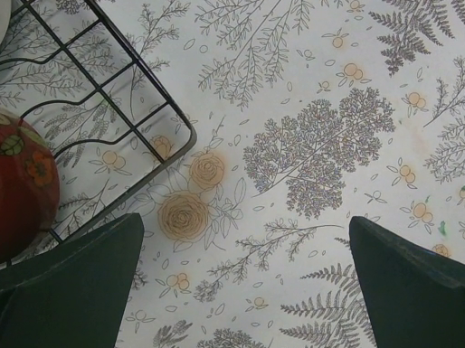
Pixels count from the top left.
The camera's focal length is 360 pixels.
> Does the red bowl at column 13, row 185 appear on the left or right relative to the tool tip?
Left.
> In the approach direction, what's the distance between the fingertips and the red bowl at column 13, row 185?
4.4 cm or so.
